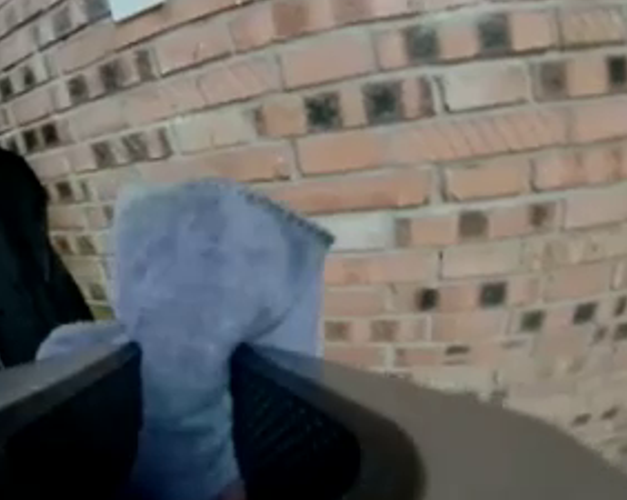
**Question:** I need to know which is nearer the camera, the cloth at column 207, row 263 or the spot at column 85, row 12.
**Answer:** Pretty sure it's the cloth at column 207, row 263.

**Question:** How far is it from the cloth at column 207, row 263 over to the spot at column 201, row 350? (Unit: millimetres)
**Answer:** That's roughly 26 millimetres.

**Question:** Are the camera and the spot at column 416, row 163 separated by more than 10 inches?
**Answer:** Yes.

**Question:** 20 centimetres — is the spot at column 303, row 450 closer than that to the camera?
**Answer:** Yes.

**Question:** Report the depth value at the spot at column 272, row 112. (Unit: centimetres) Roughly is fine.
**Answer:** The camera is 42 centimetres from the spot at column 272, row 112.

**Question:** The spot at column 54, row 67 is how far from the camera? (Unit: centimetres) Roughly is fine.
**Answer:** The depth is 39 centimetres.

